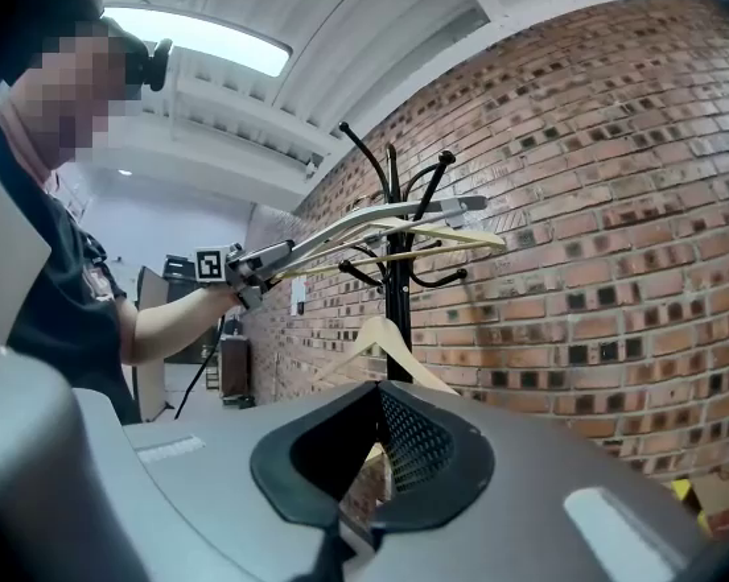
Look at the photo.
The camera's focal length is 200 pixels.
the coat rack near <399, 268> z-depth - 0.388m
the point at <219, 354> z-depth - 2.729m
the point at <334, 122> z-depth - 1.397m
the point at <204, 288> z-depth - 0.349m
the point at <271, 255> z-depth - 0.371m
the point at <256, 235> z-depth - 3.666m
